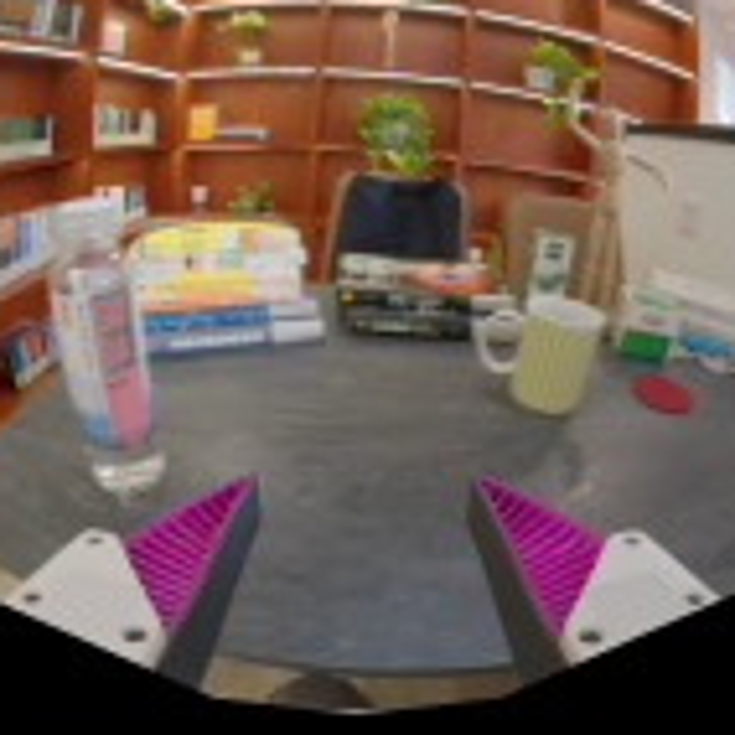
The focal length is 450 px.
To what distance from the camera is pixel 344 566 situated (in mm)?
255

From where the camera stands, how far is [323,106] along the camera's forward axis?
226.7cm

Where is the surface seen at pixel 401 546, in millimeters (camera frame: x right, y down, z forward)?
(21, 115, 272)

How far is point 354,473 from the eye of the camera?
333mm

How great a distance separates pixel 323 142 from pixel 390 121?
0.464 m

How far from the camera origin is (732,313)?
52.5cm

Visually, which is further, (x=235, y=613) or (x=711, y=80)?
(x=711, y=80)

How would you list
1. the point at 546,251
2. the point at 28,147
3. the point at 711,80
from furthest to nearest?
the point at 711,80 → the point at 28,147 → the point at 546,251

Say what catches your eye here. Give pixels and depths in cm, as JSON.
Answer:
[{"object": "big grey table", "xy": [375, 452], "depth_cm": 35.9}, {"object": "dark chair", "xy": [401, 225], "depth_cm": 115.1}]

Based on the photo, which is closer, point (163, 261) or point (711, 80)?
point (163, 261)

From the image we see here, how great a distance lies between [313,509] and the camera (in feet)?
0.970

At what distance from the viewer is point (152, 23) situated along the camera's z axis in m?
1.879

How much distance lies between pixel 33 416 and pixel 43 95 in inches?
74.26

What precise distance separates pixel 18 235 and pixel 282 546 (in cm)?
173.2

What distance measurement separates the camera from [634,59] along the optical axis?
6.326ft

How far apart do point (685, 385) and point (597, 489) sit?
0.281m

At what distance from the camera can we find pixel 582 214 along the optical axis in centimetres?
114.7

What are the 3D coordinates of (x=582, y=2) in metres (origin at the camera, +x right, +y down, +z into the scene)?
(1.371, -2.177, 1.841)
